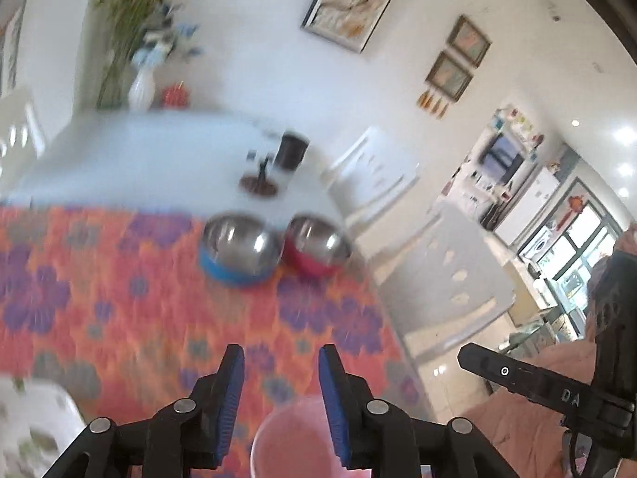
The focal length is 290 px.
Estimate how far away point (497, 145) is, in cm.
278.2
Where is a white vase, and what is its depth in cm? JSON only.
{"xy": [141, 93], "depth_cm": 69.2}
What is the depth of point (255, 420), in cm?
30.0
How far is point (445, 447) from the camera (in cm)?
5.8
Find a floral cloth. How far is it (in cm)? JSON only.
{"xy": [100, 303], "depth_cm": 31.7}
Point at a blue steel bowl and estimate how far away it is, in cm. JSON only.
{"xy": [239, 251], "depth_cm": 42.8}
